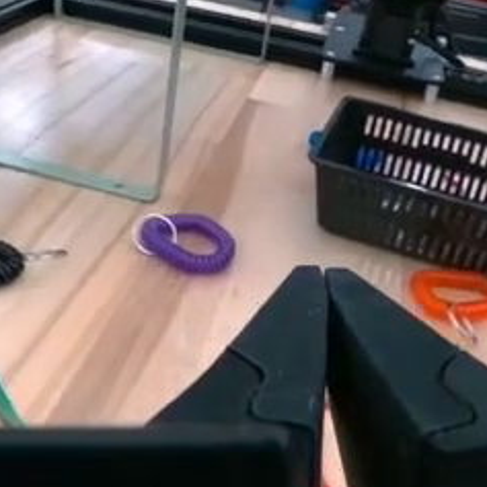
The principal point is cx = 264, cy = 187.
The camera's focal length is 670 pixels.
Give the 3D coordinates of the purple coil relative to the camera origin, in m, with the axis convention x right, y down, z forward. (-0.061, 0.027, 0.377)
